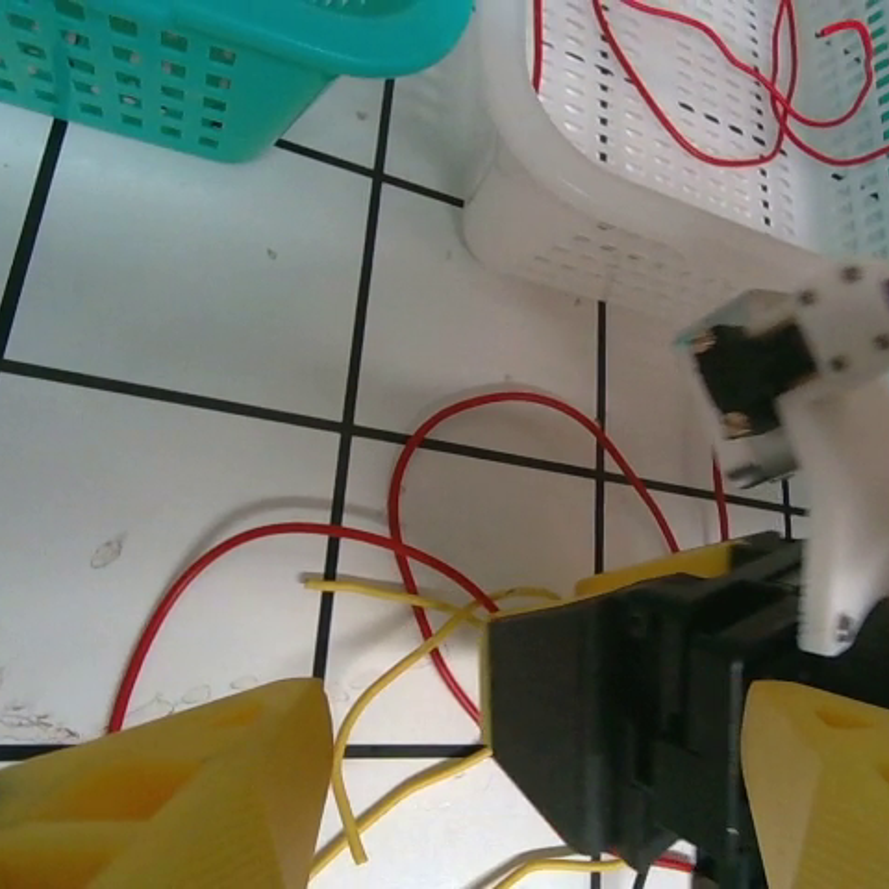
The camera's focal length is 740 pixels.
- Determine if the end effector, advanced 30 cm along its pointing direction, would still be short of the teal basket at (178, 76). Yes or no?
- no
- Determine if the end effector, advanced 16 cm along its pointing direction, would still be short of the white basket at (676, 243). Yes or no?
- no
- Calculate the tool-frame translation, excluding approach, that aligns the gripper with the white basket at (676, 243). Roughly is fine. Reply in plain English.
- In the tool frame, pointing the fingers straight at the white basket at (676, 243) calls for a shift of 4 cm to the right and 4 cm up.
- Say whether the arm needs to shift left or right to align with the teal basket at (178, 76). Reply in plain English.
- To bring the tool in line with the teal basket at (178, 76), nudge it left.
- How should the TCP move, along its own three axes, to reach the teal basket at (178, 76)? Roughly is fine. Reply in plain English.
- In the end effector's own frame, reaching the teal basket at (178, 76) takes a move of 9 cm to the left, 7 cm up and 14 cm forward.
